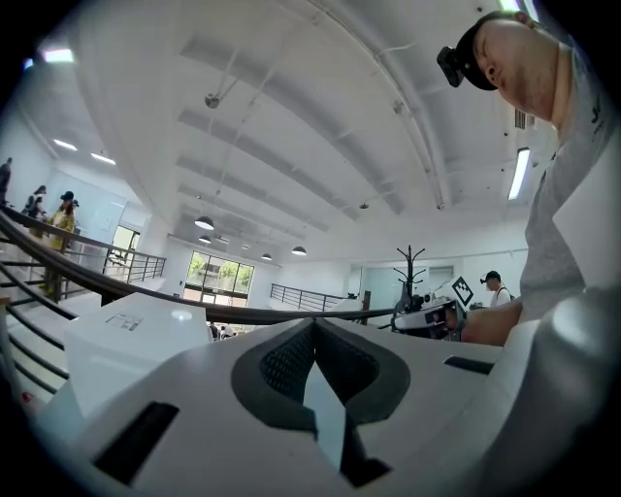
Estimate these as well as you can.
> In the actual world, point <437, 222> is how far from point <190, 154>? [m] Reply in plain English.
Straight-line distance, point <437, 222> to point <190, 154>: 6.61 m.
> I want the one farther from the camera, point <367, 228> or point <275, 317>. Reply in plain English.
Looking at point <367, 228> and point <275, 317>, the one further back is point <367, 228>.
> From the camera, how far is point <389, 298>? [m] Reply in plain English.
The distance between the lens and point <389, 298> is 4.79 m.
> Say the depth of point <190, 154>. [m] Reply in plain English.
The depth of point <190, 154> is 2.71 m.
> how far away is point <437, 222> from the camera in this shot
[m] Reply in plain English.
The image puts point <437, 222> at a depth of 3.17 m.
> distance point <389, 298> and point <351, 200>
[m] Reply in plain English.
Measured in 3D, the distance from point <389, 298> to point <351, 200> is 3.69 m.
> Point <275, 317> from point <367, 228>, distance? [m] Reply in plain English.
Measured point to point, point <275, 317> and point <367, 228> are 4.59 m apart.
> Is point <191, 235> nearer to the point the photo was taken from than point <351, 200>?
no
